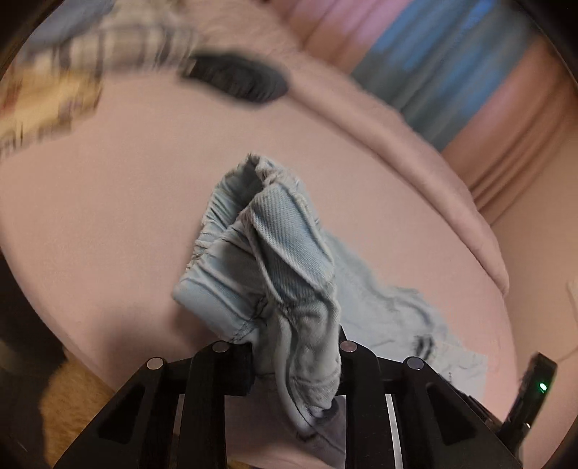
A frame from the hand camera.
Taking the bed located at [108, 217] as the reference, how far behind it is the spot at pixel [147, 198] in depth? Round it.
3 cm.

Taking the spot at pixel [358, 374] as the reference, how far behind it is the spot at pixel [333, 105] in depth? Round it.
43 cm.

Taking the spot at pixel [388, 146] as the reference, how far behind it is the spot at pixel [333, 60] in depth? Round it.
44 cm.

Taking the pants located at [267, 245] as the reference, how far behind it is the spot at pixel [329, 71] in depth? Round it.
71 cm.

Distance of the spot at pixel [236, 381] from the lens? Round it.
7 cm.

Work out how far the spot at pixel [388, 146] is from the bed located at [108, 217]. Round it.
63 cm.

